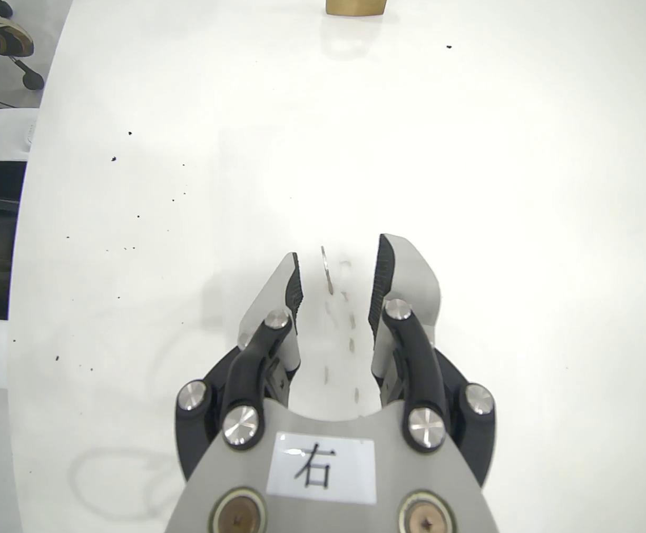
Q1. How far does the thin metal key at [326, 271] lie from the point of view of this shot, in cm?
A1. Maybe 15.9 centimeters.

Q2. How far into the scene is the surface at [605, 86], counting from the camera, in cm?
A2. It's 17.6 centimeters away.

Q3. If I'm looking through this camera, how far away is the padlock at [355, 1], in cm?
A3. Its depth is about 16.3 centimeters.

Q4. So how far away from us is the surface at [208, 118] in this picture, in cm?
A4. Maybe 16.4 centimeters.

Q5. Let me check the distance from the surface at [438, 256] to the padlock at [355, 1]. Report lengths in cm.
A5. roughly 19.2 centimeters

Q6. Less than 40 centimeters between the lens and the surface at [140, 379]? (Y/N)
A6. Y

